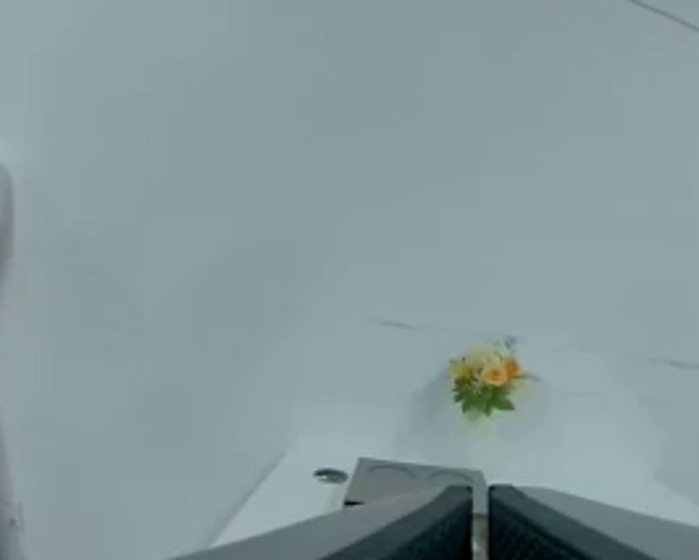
(1) How far does the camera sit from the container near (398, 479) (centimetres)?
Solution: About 62.0 centimeters
(2) What's the depth of the spot at (321, 464) in this frame (centimetres)?
Solution: About 77.8 centimeters
(3) The container near (398, 479) from the spot at (361, 132), distance (centimetres)?
Solution: About 73.2 centimeters
(4) Give the depth of the spot at (626, 303) relative to the camera. I need it in centimetres.
Solution: About 78.0 centimeters
(5) Depth reading at the spot at (361, 132) (centimetres)?
Solution: About 90.8 centimeters
(6) distance from camera to the spot at (413, 285) (centimetres)?
Solution: About 85.2 centimeters
